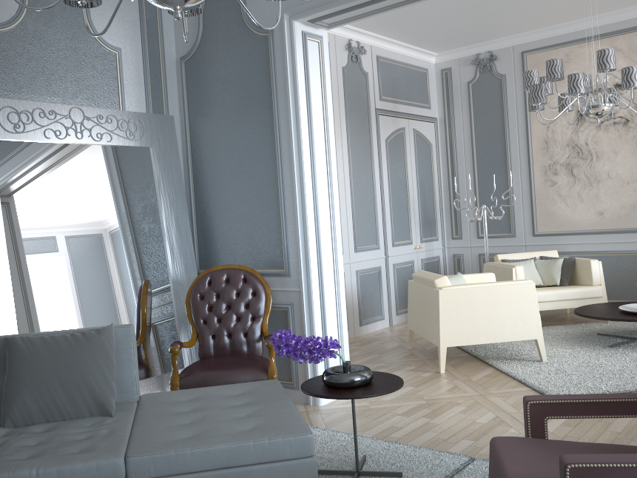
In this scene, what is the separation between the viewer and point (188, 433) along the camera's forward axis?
223 cm

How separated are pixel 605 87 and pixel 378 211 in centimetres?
221

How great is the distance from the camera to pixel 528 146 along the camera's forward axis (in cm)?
657

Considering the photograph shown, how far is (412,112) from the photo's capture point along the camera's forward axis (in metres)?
6.74

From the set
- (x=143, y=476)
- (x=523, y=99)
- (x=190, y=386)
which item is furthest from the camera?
(x=523, y=99)

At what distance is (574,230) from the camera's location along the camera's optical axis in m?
6.37

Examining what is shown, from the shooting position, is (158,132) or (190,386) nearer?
(190,386)

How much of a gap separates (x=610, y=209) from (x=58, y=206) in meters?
4.89

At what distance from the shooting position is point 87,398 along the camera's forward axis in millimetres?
2447

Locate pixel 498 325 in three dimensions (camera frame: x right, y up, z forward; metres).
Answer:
(1.19, -0.57, 4.38)

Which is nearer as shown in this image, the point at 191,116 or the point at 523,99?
the point at 191,116

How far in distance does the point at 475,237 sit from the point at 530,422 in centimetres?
511

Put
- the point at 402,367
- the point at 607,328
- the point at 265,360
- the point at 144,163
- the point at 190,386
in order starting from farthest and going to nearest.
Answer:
1. the point at 607,328
2. the point at 402,367
3. the point at 144,163
4. the point at 265,360
5. the point at 190,386

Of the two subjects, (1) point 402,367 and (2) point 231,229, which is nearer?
(2) point 231,229

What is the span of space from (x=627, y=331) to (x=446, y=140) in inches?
110

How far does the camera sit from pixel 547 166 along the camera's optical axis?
6.49 metres

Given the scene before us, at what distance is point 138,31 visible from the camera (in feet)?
13.3

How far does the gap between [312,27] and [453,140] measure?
11.7ft

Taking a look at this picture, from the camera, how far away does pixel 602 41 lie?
610 centimetres

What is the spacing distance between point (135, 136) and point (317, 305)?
4.92 ft

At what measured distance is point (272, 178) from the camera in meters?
3.84

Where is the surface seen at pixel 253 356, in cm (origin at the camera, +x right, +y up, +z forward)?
(-36, -65, 364)

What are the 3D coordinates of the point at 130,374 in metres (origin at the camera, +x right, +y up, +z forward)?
(-0.77, -0.56, 2.68)
